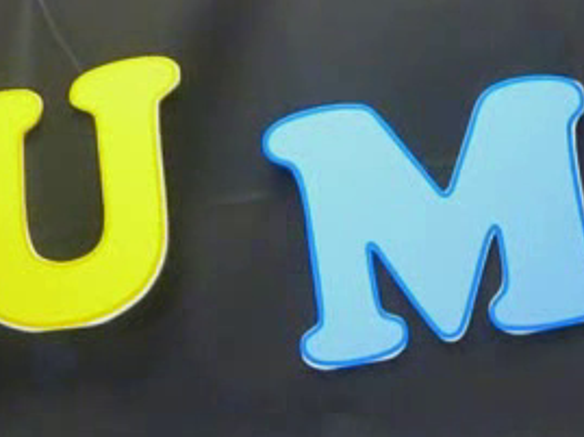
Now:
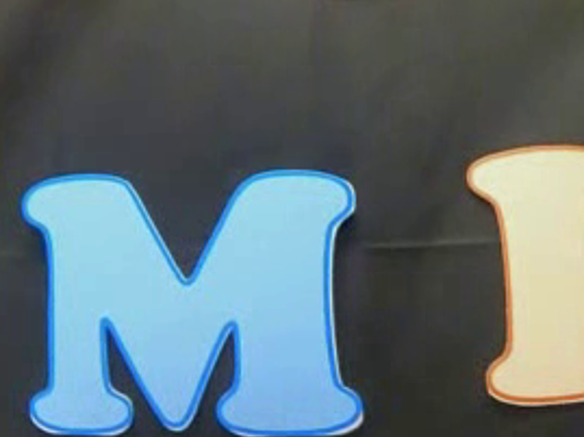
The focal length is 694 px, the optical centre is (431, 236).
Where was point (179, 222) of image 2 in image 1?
[427, 139]
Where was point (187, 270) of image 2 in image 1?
[443, 183]
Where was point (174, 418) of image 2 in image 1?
[449, 329]
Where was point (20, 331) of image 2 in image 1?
[277, 274]
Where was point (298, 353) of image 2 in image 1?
[558, 245]
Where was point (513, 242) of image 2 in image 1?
out of view
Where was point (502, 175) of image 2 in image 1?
out of view
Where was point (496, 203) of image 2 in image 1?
out of view
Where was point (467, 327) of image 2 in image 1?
out of view
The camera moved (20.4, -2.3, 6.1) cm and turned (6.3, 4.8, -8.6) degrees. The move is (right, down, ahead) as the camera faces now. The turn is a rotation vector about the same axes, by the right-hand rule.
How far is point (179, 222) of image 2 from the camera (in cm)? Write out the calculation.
Match in image 1: (427, 139)
Lens distortion: too large to triangulate
Depth: about 66.8 cm
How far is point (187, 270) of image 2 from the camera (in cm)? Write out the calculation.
Match in image 1: (443, 183)
Lens distortion: too large to triangulate
Depth: about 66.7 cm
